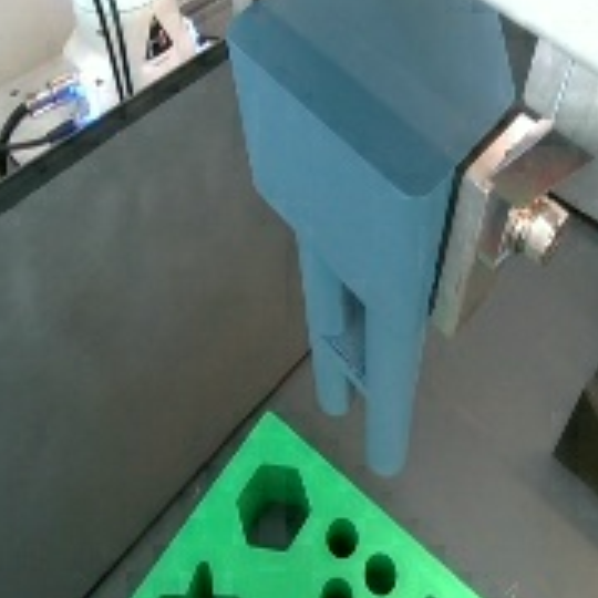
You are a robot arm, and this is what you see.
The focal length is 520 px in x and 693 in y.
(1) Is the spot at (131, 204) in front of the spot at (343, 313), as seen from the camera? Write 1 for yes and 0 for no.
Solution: 0
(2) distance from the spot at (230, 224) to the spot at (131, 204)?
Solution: 84 mm
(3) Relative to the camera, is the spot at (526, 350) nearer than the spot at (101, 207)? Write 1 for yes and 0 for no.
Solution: 0
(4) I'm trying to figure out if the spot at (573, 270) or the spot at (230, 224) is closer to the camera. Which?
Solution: the spot at (230, 224)
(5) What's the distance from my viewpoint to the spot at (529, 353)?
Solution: 485 mm
